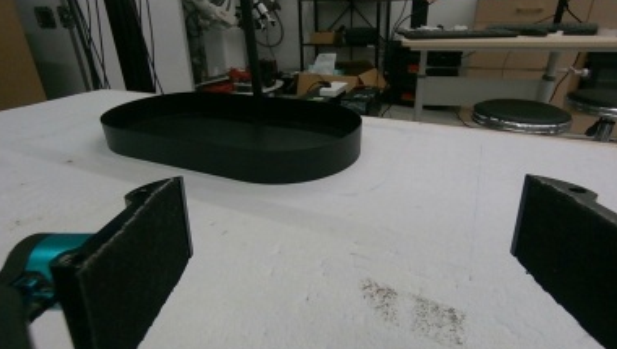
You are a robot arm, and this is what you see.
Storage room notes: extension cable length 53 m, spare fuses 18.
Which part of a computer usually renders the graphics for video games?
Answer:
The graphics card (GPU)
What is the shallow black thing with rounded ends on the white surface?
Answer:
A tray
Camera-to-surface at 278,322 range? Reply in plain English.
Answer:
The estimated depth of the surface at 278,322 from the camera is 6.5 in.
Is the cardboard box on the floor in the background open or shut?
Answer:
Open
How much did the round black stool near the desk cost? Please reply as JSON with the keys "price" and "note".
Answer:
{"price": null, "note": "The photo doesn't show what the stool cost, so I can't tell."}
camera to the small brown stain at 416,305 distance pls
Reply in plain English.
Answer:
The depth at the small brown stain at 416,305 is 6.7 in.
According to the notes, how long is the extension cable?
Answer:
The notes give the extension cable's length as 53 m.
